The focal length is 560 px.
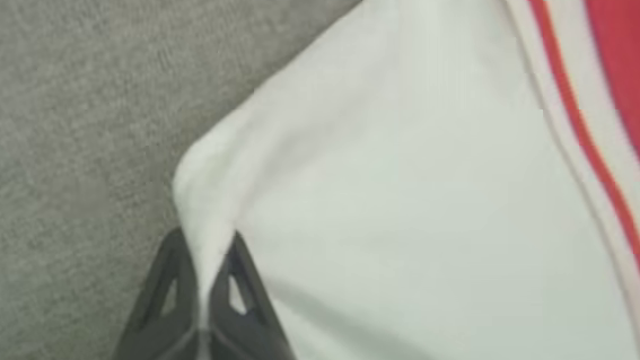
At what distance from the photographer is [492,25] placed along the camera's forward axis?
0.152 m

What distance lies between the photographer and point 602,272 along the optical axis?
150 millimetres

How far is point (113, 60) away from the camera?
128 millimetres

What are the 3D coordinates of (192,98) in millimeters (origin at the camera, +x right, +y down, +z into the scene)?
(-31, -20, 132)

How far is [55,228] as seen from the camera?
0.121 meters

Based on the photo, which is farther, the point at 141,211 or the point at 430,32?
the point at 430,32

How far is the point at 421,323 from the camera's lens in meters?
0.136

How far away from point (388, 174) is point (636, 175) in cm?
6.0

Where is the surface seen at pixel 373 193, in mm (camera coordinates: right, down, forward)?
(12, 3, 138)

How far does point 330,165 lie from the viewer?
13.6 centimetres

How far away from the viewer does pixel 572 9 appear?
15.3 cm

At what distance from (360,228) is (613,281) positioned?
0.063 m

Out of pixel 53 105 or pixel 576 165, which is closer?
pixel 53 105

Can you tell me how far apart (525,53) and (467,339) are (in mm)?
71

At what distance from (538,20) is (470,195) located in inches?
1.82

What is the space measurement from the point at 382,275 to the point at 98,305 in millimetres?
67

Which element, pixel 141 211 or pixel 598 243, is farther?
pixel 598 243

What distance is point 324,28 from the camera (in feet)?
0.462

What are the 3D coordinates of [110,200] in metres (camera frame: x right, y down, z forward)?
(-0.050, 0.005, 0.125)

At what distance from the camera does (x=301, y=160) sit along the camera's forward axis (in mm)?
134

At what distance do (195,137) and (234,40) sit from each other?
2.6 cm
